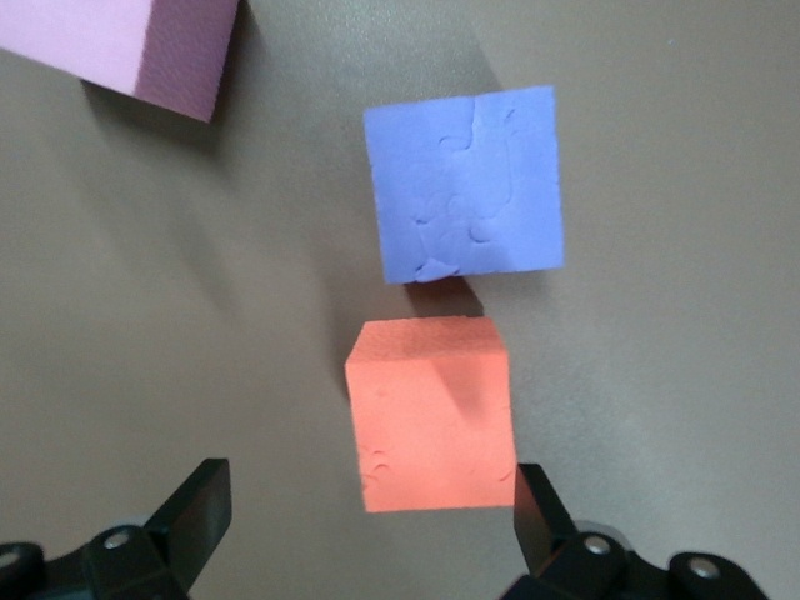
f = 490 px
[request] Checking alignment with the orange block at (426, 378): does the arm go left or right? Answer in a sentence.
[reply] The answer is right.
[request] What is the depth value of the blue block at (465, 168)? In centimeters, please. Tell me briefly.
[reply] 16.0 centimetres from the camera.
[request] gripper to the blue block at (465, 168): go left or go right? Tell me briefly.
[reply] Right.
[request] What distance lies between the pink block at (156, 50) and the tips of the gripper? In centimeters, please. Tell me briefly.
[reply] Roughly 16.6 centimetres.
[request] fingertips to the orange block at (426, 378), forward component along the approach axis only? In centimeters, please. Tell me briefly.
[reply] Roughly 1.6 centimetres.
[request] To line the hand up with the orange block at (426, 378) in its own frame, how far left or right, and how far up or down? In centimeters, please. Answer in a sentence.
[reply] Shift 1.9 centimetres to the right and 3.4 centimetres up.
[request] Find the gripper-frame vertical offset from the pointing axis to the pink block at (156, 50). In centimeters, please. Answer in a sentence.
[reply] The TCP, moving up or down in the gripper frame to center on the pink block at (156, 50), needs to go 14.8 centimetres up.
